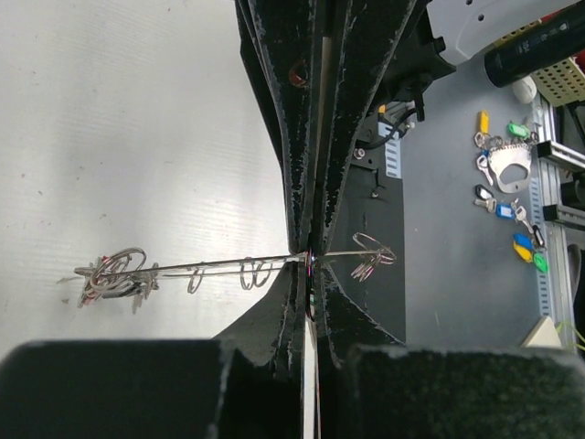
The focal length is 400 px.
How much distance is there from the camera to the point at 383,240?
0.491m

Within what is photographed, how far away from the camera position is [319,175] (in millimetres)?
106

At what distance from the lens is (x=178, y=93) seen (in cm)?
38.8

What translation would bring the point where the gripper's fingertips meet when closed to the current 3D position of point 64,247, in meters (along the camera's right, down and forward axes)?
(-0.185, 0.002, 0.169)

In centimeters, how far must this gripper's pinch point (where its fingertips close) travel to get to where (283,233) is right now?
27.3

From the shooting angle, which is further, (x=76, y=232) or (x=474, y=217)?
(x=474, y=217)

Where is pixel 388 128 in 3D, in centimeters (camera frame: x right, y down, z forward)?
(13.0, -12.3, 52.9)

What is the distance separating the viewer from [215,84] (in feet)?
1.345

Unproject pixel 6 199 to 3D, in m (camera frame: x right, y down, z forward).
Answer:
(-0.212, -0.015, 0.305)

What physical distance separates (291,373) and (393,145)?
50.5 cm

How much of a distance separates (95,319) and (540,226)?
2.379 ft

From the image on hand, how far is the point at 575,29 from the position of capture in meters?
0.579

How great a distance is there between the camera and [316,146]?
0.336ft

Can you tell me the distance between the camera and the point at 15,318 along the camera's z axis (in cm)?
29.4

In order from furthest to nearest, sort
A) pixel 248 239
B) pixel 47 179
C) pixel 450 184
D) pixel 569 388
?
pixel 450 184 → pixel 248 239 → pixel 47 179 → pixel 569 388

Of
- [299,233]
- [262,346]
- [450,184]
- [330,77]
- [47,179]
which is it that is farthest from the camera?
[450,184]

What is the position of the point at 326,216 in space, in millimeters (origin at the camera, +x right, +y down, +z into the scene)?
(10, -1, 113)

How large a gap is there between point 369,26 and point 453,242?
528 mm

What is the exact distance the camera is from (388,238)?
0.496 meters

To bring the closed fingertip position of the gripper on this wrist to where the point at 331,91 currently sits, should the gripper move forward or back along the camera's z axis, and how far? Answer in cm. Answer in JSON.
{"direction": "back", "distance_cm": 5.4}

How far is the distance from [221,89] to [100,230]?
18.5 cm

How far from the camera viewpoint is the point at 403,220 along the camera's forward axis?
517 millimetres

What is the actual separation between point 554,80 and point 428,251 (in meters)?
0.504

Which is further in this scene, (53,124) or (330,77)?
(53,124)

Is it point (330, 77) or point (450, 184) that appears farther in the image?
point (450, 184)

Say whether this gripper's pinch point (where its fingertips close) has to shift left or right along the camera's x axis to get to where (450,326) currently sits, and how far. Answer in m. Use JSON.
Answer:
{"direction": "right", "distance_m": 0.210}

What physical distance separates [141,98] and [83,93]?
46 mm
